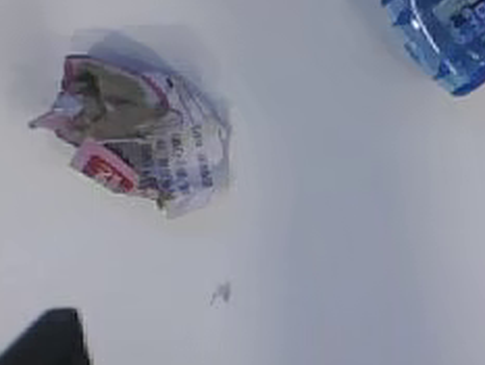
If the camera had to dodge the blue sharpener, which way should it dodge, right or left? left
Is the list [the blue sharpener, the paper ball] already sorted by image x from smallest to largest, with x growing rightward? no
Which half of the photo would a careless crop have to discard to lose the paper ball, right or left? left
